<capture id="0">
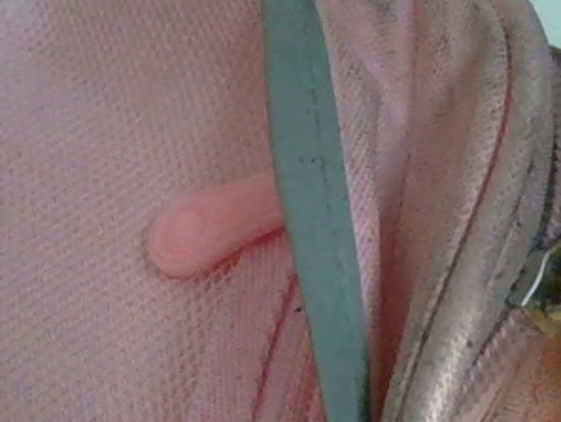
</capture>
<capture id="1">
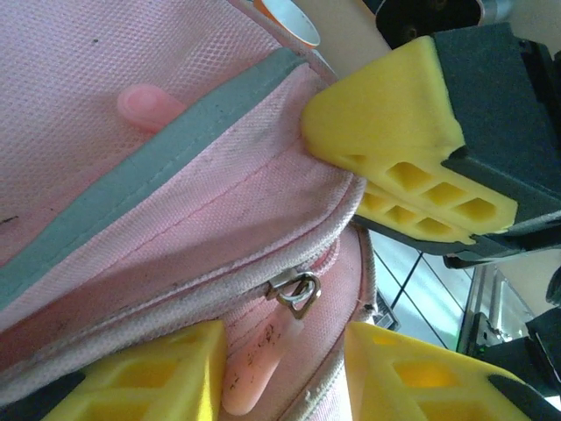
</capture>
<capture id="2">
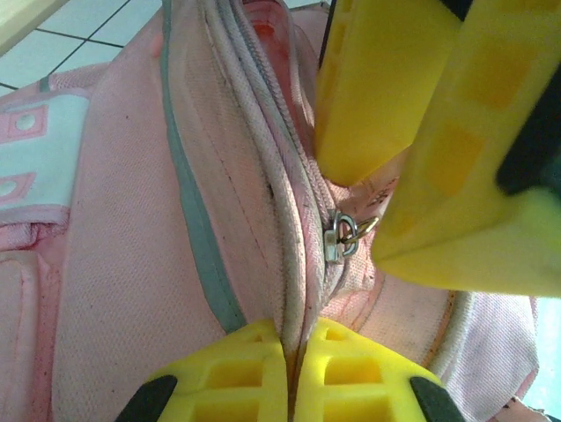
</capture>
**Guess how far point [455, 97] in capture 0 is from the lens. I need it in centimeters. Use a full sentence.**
Looking through the camera, point [455, 97] in capture 0 is about 10.5 centimeters away.

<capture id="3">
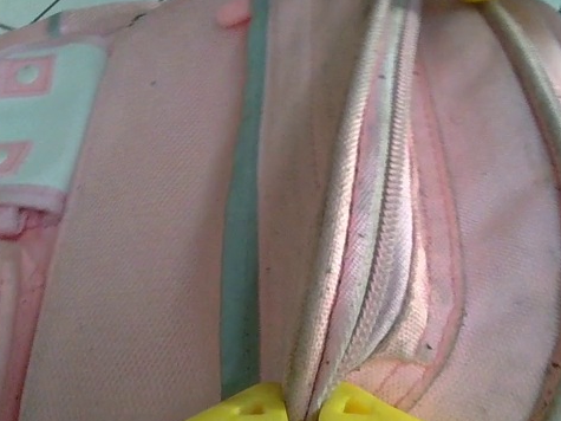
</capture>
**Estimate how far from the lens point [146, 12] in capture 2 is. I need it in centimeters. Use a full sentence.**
Seen from the camera, point [146, 12] in capture 2 lies at a depth of 44.8 centimeters.

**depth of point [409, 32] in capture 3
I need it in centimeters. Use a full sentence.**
The distance between the camera and point [409, 32] in capture 3 comes out to 12.6 centimeters.

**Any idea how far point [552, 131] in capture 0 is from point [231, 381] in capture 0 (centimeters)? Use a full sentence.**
The distance separating point [552, 131] in capture 0 and point [231, 381] in capture 0 is roughly 6.6 centimeters.

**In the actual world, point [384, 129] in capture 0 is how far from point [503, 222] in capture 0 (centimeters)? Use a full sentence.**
From point [384, 129] in capture 0 to point [503, 222] in capture 0 it is 2.8 centimeters.

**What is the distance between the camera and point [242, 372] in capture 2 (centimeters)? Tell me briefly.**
The depth at point [242, 372] in capture 2 is 7.2 centimeters.

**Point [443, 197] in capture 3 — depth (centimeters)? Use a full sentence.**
Point [443, 197] in capture 3 lies at roughly 11.7 centimeters from the camera.

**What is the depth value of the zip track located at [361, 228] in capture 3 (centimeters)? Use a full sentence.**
The depth at the zip track located at [361, 228] in capture 3 is 9.2 centimeters.

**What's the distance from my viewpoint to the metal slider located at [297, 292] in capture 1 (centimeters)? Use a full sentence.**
The depth at the metal slider located at [297, 292] in capture 1 is 9.0 centimeters.

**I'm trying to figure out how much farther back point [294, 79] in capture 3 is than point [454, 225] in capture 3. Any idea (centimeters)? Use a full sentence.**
With point [454, 225] in capture 3 set to zero depth, point [294, 79] in capture 3 sits at 3.6 centimeters.

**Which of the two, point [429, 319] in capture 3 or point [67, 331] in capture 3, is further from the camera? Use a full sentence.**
Ranking point [429, 319] in capture 3 and point [67, 331] in capture 3 by depth, the farther comes out as point [67, 331] in capture 3.

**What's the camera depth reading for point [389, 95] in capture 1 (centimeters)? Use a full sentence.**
The estimated depth of point [389, 95] in capture 1 from the camera is 8.9 centimeters.

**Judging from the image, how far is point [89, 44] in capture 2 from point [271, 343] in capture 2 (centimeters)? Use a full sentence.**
The segment joining point [89, 44] in capture 2 and point [271, 343] in capture 2 has a length of 48.4 centimeters.

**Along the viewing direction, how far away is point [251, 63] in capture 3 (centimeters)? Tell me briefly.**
The depth at point [251, 63] in capture 3 is 17.5 centimeters.

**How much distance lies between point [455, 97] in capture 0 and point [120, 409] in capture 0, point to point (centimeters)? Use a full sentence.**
The real-world distance between point [455, 97] in capture 0 and point [120, 409] in capture 0 is approximately 7.8 centimeters.

